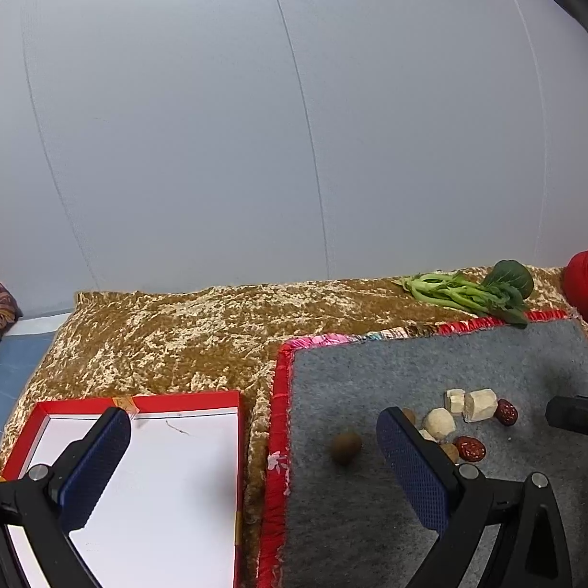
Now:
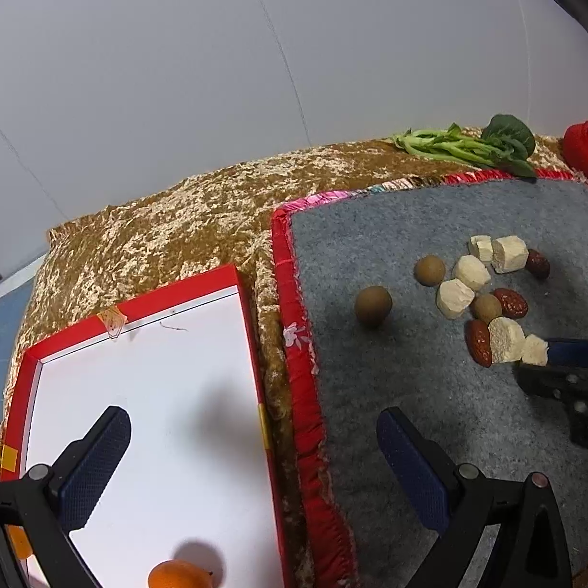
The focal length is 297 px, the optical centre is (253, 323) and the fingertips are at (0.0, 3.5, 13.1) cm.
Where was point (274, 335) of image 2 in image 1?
[260, 458]
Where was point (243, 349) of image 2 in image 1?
[233, 461]
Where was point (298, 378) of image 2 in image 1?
[272, 496]
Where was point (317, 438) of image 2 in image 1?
[278, 543]
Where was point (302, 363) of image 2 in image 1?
[278, 485]
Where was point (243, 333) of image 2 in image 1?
[235, 449]
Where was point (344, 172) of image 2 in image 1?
[351, 313]
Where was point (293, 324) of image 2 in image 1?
[277, 452]
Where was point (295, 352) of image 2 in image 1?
[274, 475]
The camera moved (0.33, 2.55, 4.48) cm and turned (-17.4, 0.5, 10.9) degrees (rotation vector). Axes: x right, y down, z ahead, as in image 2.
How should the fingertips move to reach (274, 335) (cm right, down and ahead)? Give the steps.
Match in image 1: (260, 458)
Lens distortion: too large to triangulate
Depth ≈ 18.8 cm
Right of the camera = (x - centre x) · depth / focal length = (274 - 253) · 18.8 / 297 = 1.3 cm
Down from the camera = (y - centre y) · depth / focal length = (335 - 323) · 18.8 / 297 = 0.8 cm
From the fingertips = (right, down, depth) - fingertips = (1.3, 0.8, 18.8) - (0.0, 3.5, 13.1) = (1.3, -2.7, 5.7) cm
Would closing now pinch that exact spot? no
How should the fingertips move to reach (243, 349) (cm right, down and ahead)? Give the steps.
Match in image 1: (233, 461)
Lens distortion: too large to triangulate
Depth ≈ 20.2 cm
Right of the camera = (x - centre x) · depth / focal length = (243 - 253) · 20.2 / 297 = -0.7 cm
Down from the camera = (y - centre y) · depth / focal length = (349 - 323) · 20.2 / 297 = 1.8 cm
From the fingertips = (right, down, depth) - fingertips = (-0.7, 1.8, 20.2) - (0.0, 3.5, 13.1) = (-0.7, -1.7, 7.1) cm
Would closing now pinch that exact spot? no
